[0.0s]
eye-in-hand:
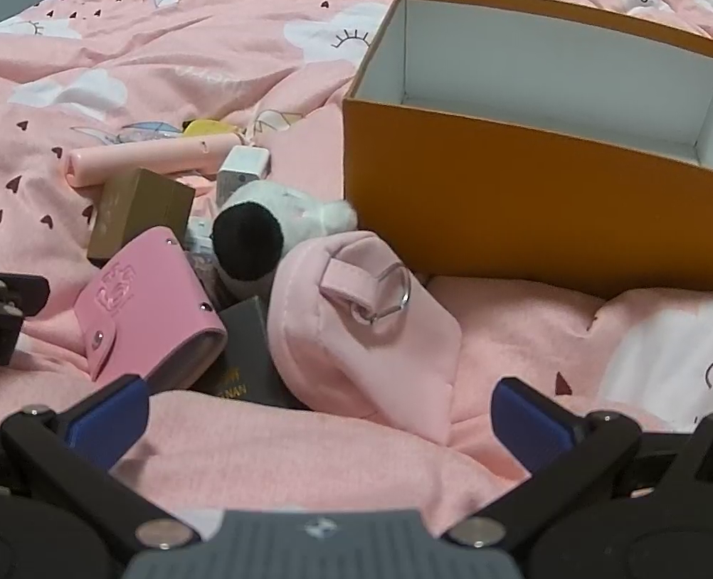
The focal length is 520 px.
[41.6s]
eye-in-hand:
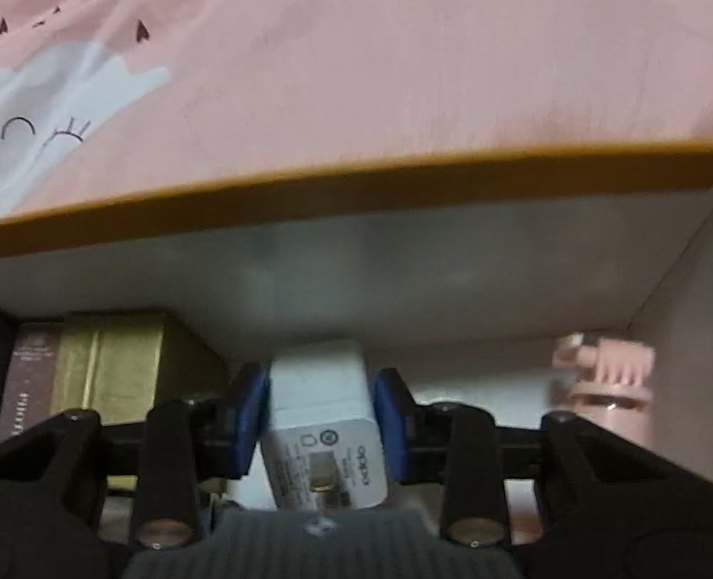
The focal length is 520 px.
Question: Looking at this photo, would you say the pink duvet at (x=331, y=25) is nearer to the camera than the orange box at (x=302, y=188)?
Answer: no

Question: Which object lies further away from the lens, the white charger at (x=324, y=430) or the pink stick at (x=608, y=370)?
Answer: The pink stick, it's more distant.

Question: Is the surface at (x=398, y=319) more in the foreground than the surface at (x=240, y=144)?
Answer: yes

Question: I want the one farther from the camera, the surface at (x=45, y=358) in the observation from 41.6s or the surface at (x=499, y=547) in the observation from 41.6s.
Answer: It's the surface at (x=45, y=358) in the observation from 41.6s.

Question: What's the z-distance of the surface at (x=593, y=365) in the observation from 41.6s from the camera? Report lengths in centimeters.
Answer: Looks like 15.9 cm.

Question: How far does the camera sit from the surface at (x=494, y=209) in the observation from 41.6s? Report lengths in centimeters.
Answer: I'd say 12.1 cm.

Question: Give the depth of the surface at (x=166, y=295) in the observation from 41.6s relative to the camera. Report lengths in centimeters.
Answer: Maybe 15.8 cm.

